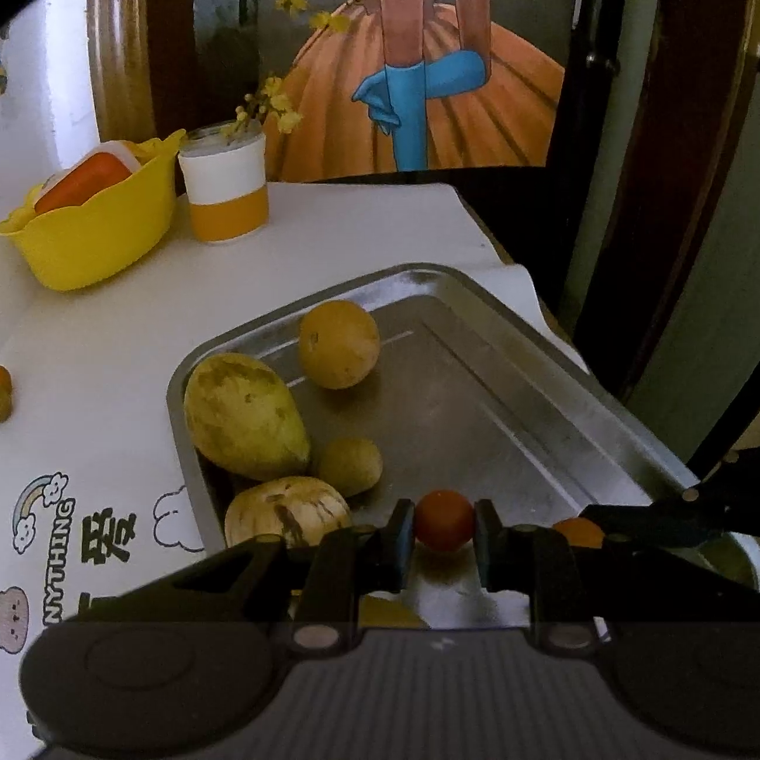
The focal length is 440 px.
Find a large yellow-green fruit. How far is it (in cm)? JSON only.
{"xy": [243, 418], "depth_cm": 16.8}
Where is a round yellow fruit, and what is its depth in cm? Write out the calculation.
Position in the image: (338, 344)
Edges: (339, 300), (339, 389)
Size in the image = 389 - 300 = 89 px
True size ≈ 4.7 cm
Distance = focal length × true size / size in the image = 440 × 4.7 / 89 = 23.2 cm
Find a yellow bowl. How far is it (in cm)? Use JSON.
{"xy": [94, 233], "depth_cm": 24.6}
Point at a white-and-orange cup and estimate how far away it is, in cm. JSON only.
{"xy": [225, 193], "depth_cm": 31.3}
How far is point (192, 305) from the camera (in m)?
0.286
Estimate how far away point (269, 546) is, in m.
0.095
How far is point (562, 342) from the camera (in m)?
0.287
